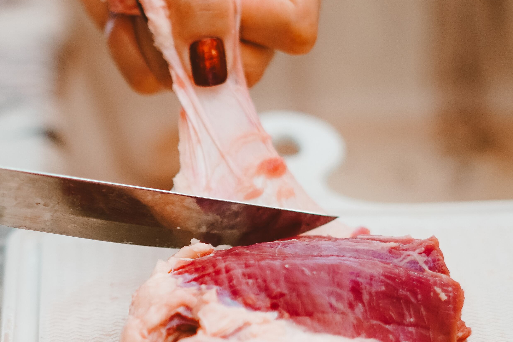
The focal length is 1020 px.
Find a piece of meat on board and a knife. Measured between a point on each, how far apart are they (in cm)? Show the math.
Piece of meat on board: at (295, 294), depth ≈ 38.6 cm
Knife: at (97, 208), depth ≈ 40.9 cm
Difference across the image ≈ 8.3 cm
Depth difference = 40.9 - 38.6 = 2.3 cm
Total distance = √(difference across the image² + depth difference²) = √(8.3² + 2.3²) = 8.6 cm
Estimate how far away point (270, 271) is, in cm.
39.1
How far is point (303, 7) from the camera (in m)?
0.465
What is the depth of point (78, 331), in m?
0.424
